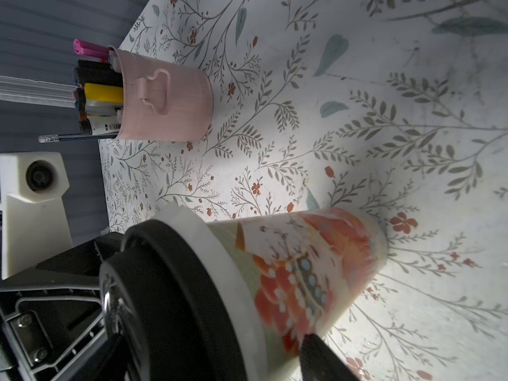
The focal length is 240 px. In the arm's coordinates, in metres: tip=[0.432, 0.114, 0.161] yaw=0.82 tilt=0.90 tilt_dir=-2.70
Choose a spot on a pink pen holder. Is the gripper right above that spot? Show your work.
Pink pen holder: pixel (167, 90)
Where the gripper would land: (366, 256)
Offset right in the image ≈ -0.197 m
Offset up in the image ≈ 0.146 m
Image right, in the arm's axes = (cos(yaw), sin(yaw)) = (cos(0.82), sin(0.82)) = (0.682, 0.731)
Image up, in the arm's axes = (-sin(yaw), cos(yaw)) = (-0.731, 0.682)
Move = offset right × image right + offset up × image up = -0.197 × (0.682, 0.731) + 0.146 × (-0.731, 0.682) = (-0.241, -0.044) m
Target = tip + move = (0.432, 0.114) + (-0.241, -0.044) = (0.191, 0.070) m
Distance to move = √((-0.241)² + (-0.044)²) = 0.245 m
Lined up (within 0.02 m)? 0.245 ≥ 0.02, so no
